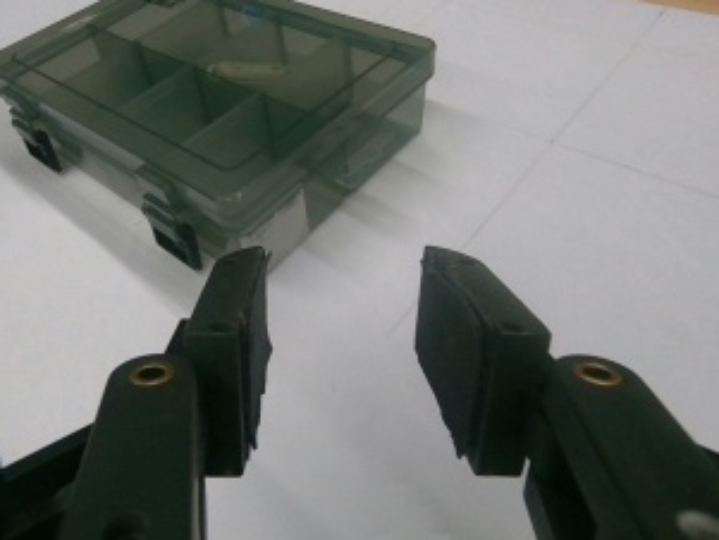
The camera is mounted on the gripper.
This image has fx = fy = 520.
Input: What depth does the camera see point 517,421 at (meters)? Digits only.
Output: 0.079
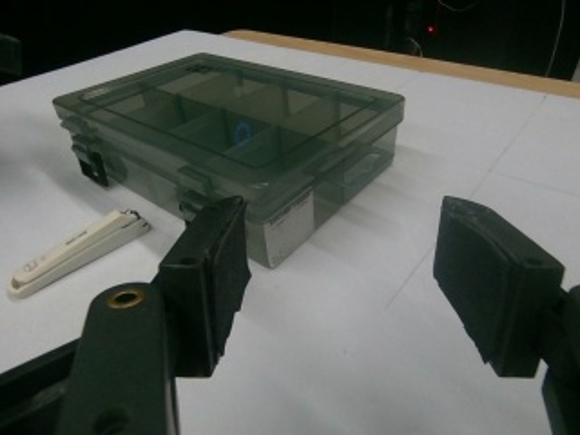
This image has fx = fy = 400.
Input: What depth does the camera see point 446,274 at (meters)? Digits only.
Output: 0.094
